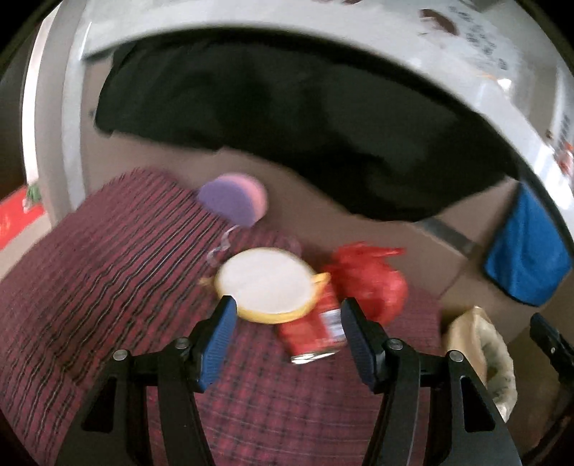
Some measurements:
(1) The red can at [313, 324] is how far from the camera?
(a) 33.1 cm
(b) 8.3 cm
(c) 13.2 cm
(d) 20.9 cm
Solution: (d)
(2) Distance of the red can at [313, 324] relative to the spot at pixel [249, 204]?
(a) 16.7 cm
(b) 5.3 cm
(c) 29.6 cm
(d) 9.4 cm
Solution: (a)
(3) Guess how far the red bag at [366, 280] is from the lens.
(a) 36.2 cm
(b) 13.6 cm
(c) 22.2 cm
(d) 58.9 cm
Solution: (c)
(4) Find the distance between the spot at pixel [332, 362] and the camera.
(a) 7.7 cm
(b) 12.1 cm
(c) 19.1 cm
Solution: (c)
